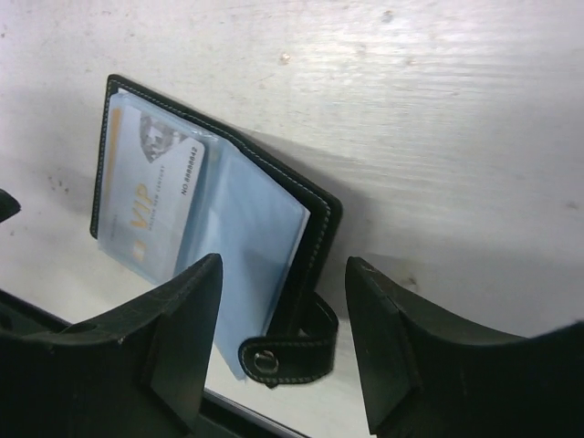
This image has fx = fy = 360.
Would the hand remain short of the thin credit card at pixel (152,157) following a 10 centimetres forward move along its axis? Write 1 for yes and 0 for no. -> 0
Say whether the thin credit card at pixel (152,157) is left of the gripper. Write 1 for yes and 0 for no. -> 1
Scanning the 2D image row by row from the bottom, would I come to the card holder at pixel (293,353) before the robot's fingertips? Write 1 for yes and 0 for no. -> 1
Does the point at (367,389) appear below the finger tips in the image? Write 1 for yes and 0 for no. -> 1
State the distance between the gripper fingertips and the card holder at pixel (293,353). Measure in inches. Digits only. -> 1.4
